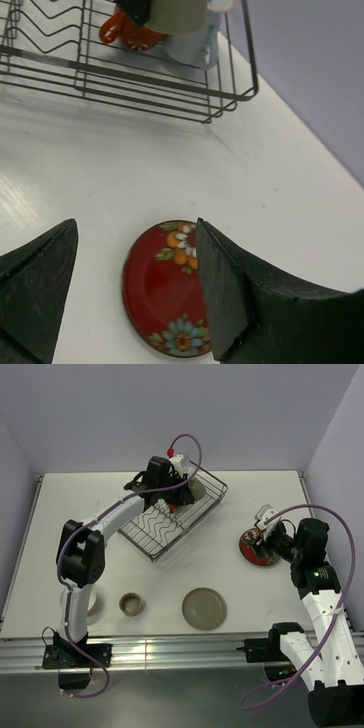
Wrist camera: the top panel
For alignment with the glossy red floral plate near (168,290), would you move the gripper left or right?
The glossy red floral plate near (168,290)? right.
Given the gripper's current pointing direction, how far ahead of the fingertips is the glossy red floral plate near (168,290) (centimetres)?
About 6.9 cm, forward only.
